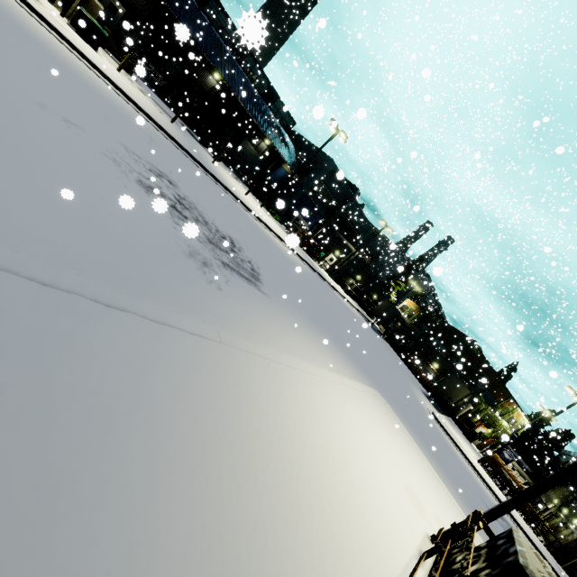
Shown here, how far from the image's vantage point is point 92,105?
9.66 m

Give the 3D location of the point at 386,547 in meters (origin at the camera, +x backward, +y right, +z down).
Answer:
(-4.82, 1.63, 4.33)

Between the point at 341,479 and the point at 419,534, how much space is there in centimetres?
281

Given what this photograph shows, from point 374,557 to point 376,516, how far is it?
938 mm

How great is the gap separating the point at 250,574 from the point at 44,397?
8.02 ft

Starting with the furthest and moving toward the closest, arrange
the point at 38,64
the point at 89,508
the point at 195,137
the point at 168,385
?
the point at 195,137
the point at 38,64
the point at 168,385
the point at 89,508

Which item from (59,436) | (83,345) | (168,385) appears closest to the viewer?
(59,436)

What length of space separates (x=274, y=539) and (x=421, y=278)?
73144 mm

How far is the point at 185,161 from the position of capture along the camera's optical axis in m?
15.7

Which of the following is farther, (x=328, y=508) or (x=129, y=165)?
(x=129, y=165)

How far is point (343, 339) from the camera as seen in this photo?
16.5m

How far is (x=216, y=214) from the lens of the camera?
13102 millimetres

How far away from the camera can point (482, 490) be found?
1875 cm

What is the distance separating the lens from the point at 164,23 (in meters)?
27.4

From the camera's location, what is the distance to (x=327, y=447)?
18.3 feet

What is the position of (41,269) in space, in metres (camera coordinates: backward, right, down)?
(-3.15, -2.69, -0.21)

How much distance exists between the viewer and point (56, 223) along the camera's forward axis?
4316 millimetres

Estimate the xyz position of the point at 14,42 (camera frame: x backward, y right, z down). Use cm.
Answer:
(-800, -759, -681)

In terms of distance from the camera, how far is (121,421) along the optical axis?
2717 millimetres

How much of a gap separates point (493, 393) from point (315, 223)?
117ft

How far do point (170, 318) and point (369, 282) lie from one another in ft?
140

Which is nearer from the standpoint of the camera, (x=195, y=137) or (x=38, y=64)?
(x=38, y=64)
